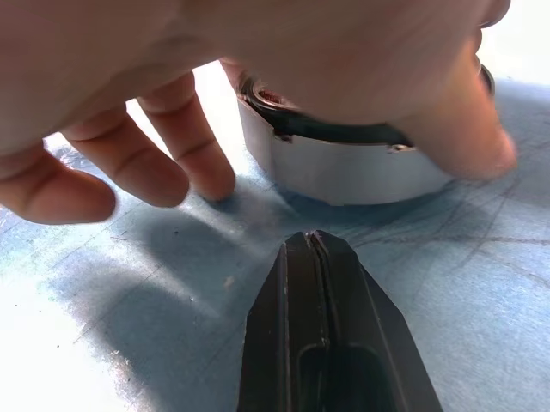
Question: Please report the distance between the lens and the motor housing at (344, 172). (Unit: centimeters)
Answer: 10.8

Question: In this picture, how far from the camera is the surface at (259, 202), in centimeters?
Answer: 13.5

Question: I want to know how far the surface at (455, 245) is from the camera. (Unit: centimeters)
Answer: 10.9

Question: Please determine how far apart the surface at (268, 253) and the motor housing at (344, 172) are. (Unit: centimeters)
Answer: 3.7

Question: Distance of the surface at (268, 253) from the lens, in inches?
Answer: 4.6

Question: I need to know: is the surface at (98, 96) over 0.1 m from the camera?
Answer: Nope

